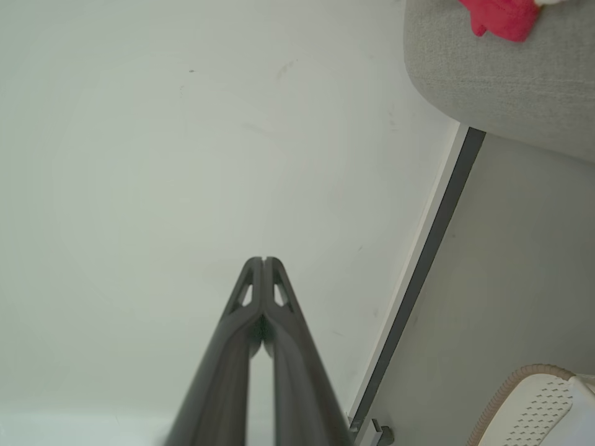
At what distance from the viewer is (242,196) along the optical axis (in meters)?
0.642

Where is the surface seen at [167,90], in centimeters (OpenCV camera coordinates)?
(-23.2, -23.6, 53.6)

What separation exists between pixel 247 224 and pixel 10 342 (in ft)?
2.357

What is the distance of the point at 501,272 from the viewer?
1.970ft

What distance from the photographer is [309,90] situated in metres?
0.578

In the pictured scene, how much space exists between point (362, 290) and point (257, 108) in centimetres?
51.1

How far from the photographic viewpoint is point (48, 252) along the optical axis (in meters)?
0.616

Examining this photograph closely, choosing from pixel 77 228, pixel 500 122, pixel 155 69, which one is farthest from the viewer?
pixel 77 228

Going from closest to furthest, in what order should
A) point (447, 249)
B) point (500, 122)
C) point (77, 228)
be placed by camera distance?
point (500, 122)
point (77, 228)
point (447, 249)

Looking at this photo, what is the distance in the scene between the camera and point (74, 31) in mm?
473

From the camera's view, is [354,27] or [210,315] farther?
[210,315]

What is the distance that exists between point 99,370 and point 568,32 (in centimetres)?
107.9

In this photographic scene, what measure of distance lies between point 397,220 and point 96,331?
2.668ft

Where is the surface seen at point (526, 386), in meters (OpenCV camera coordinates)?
(0.295, 0.210, 0.391)

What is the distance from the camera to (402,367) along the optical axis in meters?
0.865

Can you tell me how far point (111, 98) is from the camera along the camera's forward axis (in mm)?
525

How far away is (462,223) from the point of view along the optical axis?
2.334 feet

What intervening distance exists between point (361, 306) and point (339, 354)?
18.7 cm

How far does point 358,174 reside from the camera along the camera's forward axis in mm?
664

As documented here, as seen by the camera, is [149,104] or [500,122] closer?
[500,122]

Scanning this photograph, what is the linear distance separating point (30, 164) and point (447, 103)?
2.294 ft

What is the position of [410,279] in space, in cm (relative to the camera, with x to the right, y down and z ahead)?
(28.6, 14.6, 79.2)

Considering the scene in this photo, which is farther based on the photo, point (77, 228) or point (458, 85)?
point (77, 228)
